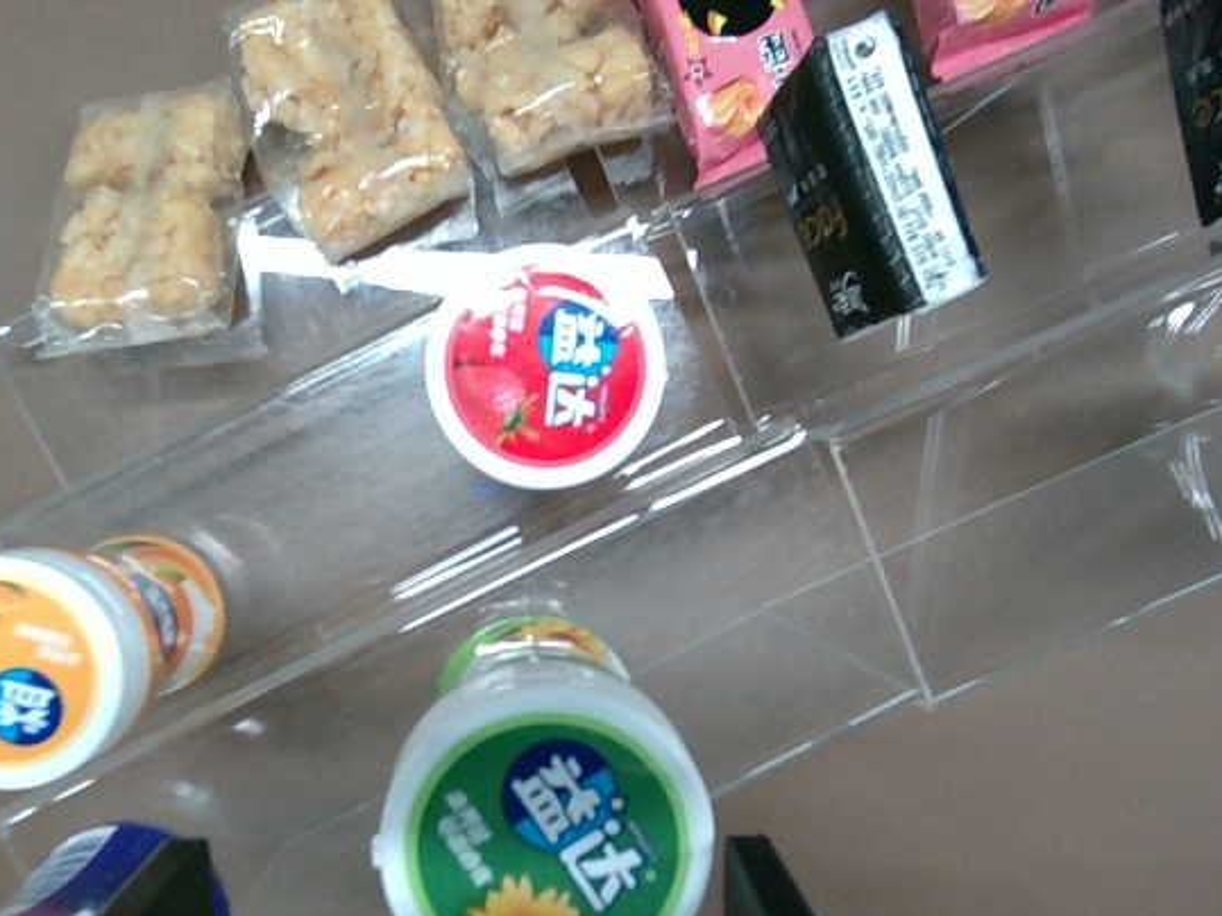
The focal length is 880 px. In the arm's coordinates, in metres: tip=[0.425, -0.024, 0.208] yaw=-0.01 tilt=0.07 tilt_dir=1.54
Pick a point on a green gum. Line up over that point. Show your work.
Green gum: pixel (545, 842)
Going straight down, the gripper lands at: (476, 845)
Offset right in the picture ≈ 0.012 m
Offset up in the picture ≈ 0.007 m
Picture right, in the arm's axes = (cos(yaw), sin(yaw)) = (cos(-0.01), sin(-0.01)) = (1.000, -0.010)
Picture up, in the arm's axes = (-sin(yaw), cos(yaw)) = (0.010, 1.000)
Move = offset right * picture right + offset up * picture up = 0.012 * (1.000, -0.010) + 0.007 * (0.010, 1.000) = (0.012, 0.007) m
New position = tip + move = (0.425, -0.024) + (0.012, 0.007) = (0.437, -0.017) m
Distance to move = sqrt(0.012^2 + 0.007^2) = 0.014 m
Already lined up (within 0.02 m)? 0.014 < 0.02, so yes
